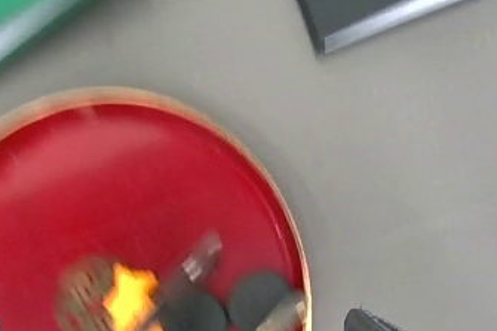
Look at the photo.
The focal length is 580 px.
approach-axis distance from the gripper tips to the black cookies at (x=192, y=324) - 13.1 centimeters
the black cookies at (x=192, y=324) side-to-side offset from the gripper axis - 1.0 centimeters to the right
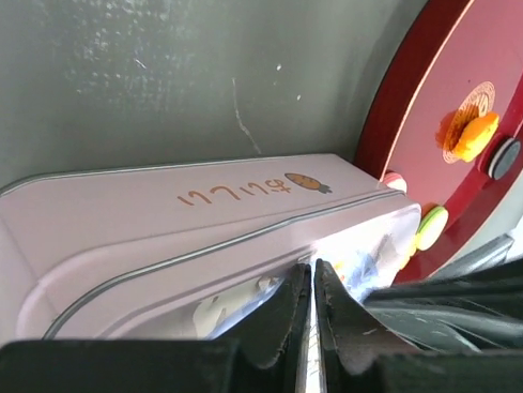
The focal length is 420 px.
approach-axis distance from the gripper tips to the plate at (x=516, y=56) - 23.9 centimeters
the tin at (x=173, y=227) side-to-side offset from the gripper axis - 4.3 centimeters to the left
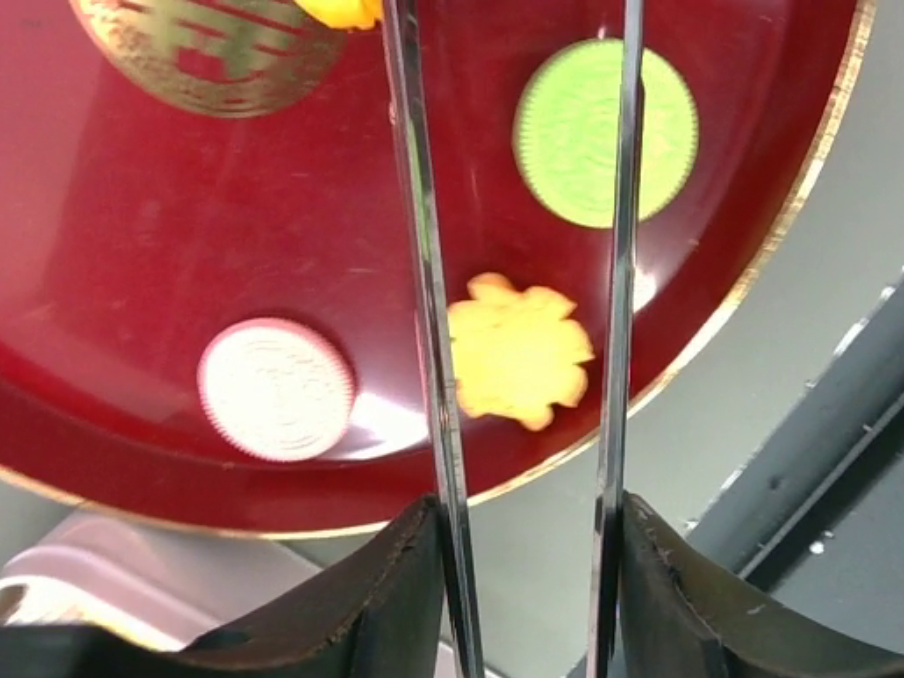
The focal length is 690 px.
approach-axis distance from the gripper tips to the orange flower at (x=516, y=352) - 5.5 centimeters
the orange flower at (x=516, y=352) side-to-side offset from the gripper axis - 0.4 centimeters to the left
